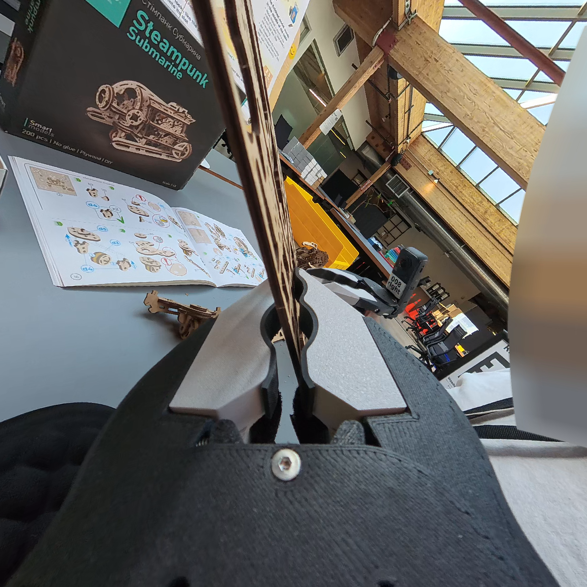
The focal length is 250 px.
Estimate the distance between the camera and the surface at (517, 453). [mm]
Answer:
About 232 mm
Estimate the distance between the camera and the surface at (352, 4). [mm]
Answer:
About 3954 mm
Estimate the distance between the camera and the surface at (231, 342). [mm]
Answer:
About 85 mm
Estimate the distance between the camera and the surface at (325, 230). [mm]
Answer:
About 685 mm
